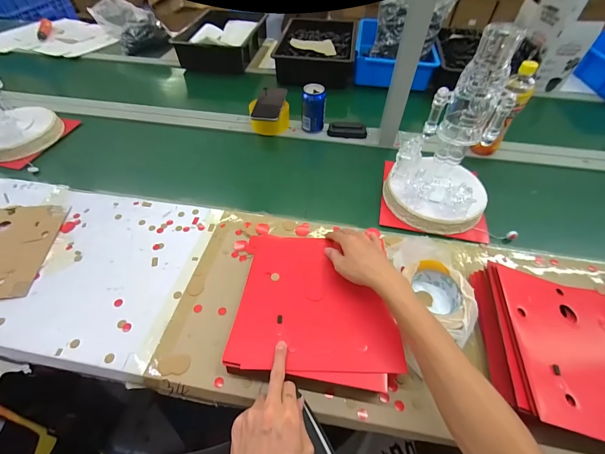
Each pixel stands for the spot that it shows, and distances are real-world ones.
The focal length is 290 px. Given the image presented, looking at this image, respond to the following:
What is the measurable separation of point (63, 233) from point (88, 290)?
17.2 cm

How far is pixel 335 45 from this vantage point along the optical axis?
1.07 metres

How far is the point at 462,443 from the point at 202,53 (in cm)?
125.2

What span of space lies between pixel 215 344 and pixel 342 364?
0.20 meters

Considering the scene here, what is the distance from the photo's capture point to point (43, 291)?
0.52 metres

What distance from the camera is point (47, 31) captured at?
4.260ft

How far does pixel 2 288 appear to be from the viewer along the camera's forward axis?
0.52 metres

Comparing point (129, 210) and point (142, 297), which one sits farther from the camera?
point (129, 210)

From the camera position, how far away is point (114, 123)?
3.099 feet

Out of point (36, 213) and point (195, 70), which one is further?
point (195, 70)

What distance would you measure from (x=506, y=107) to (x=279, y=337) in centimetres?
53.2

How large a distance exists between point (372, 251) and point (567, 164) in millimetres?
729

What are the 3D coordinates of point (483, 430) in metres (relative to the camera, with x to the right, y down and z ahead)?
(0.179, 0.201, 0.287)

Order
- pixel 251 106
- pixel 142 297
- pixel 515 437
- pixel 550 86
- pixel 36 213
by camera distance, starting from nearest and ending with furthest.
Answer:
pixel 515 437
pixel 142 297
pixel 36 213
pixel 251 106
pixel 550 86

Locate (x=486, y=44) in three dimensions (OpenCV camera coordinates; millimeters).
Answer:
(279, -276, 440)

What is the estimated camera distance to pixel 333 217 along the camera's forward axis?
0.90 meters

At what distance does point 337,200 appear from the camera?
2.890 feet

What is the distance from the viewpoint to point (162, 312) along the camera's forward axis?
1.603 ft

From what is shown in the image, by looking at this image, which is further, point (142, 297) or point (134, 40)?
point (134, 40)

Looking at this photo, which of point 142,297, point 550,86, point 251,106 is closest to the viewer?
point 142,297

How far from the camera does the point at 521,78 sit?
0.64m

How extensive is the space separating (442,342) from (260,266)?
0.934 ft

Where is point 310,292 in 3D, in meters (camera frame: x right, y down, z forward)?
(0.013, 0.102, 0.453)
